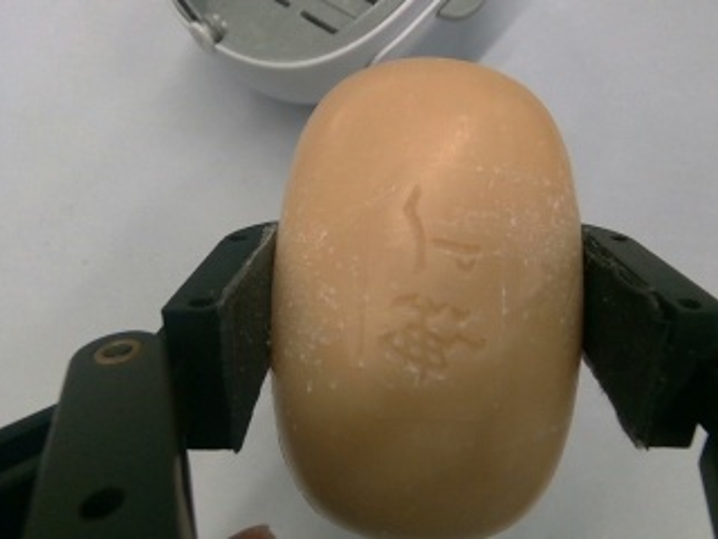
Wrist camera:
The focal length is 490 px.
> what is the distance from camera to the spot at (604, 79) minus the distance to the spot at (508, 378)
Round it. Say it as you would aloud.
eleven centimetres
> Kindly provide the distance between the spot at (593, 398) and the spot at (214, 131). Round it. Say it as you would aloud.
eighteen centimetres
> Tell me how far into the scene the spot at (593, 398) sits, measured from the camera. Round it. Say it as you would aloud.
seventeen centimetres
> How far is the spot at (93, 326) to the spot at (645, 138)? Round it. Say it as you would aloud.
twenty-two centimetres
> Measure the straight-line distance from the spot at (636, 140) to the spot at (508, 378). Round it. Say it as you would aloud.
sixteen centimetres
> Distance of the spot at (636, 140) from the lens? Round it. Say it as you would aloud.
nineteen centimetres
